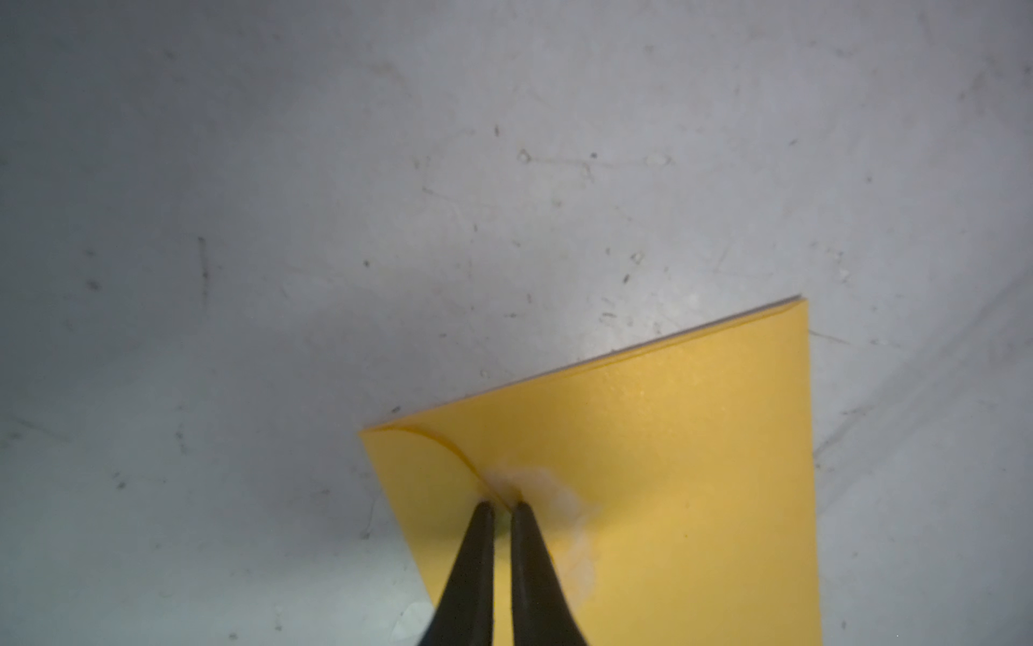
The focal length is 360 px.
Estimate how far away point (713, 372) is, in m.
0.089
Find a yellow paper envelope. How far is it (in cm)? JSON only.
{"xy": [651, 447], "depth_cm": 9.4}
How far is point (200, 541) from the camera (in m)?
0.094
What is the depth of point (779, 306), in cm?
8.5
